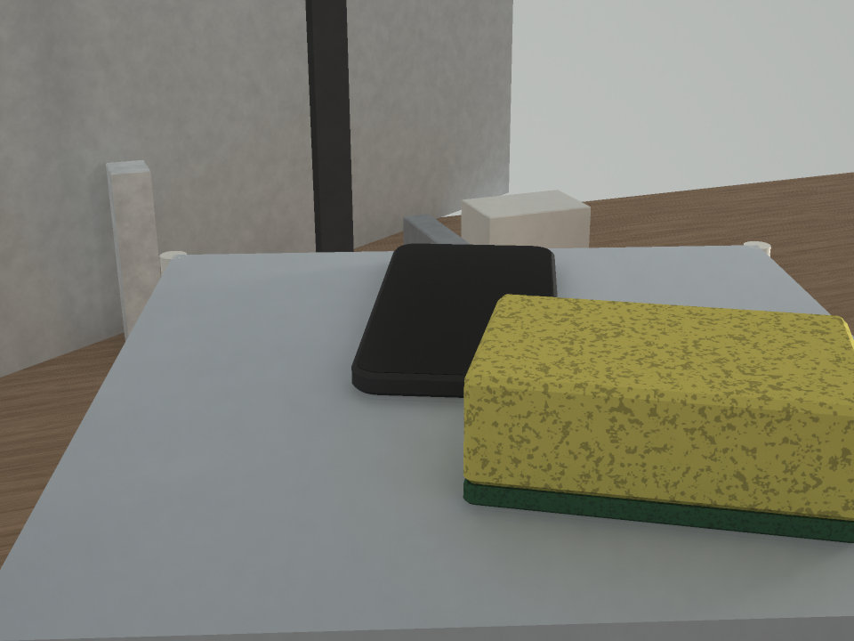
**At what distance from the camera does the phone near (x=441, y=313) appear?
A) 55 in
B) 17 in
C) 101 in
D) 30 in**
B

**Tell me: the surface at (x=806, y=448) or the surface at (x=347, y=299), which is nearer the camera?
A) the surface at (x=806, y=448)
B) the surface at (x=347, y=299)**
A

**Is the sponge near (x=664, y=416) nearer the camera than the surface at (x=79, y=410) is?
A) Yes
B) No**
A

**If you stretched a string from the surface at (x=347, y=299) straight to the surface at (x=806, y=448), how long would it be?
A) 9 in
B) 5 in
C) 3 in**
A

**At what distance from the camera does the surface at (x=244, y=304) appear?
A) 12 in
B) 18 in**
B

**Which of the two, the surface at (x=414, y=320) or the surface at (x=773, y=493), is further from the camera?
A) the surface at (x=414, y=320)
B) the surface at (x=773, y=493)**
A

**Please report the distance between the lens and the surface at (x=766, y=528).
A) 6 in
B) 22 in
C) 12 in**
C

